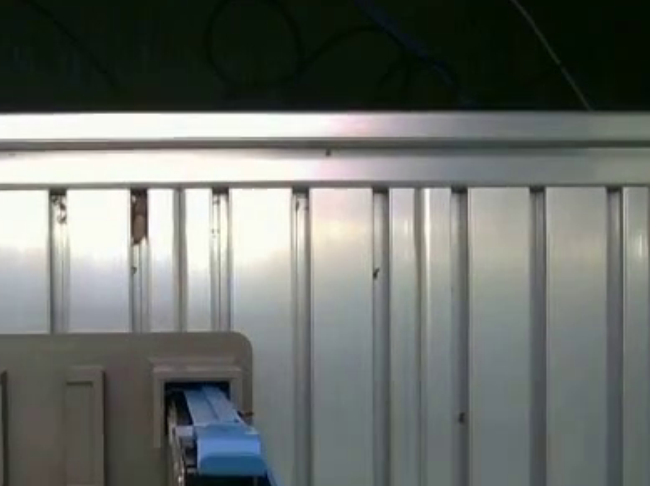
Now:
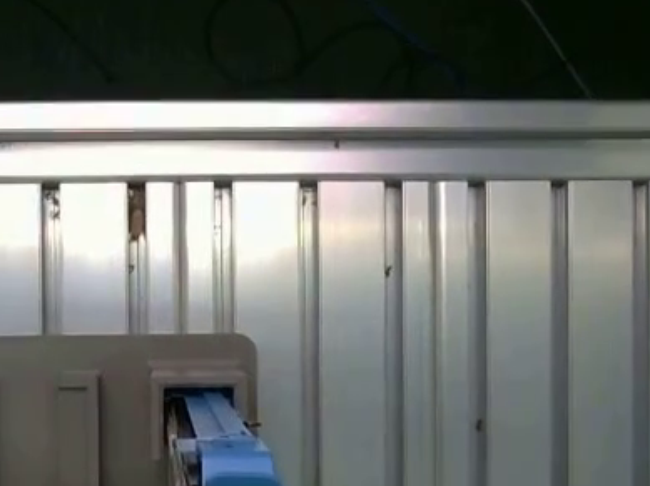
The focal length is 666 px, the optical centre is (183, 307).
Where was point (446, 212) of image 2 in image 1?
[431, 217]
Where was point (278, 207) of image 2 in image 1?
[272, 212]
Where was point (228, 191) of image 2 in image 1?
[225, 196]
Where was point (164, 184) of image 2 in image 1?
[165, 191]
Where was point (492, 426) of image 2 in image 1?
[473, 420]
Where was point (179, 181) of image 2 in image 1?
[179, 188]
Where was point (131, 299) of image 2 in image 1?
[133, 299]
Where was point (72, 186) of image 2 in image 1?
[78, 192]
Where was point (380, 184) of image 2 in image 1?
[368, 190]
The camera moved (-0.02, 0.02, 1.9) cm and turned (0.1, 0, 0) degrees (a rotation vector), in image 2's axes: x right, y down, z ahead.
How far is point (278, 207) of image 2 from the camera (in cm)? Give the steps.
Match in image 1: (272, 212)
Lens distortion: small
Without the rotation = (272, 212) rotated by (-0.1, 0, 0) degrees = (272, 213)
Shift in x = 272 - 278 = -6 px, too small to triangulate
Depth by eye ≈ 31.0 cm
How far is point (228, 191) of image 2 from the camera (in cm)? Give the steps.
Match in image 1: (225, 196)
Lens distortion: small
Without the rotation = (225, 196) rotated by (-0.1, 0, 0) degrees = (225, 197)
Shift in y = 197 - 191 = 6 px, too small to triangulate
Depth by eye ≈ 31.3 cm
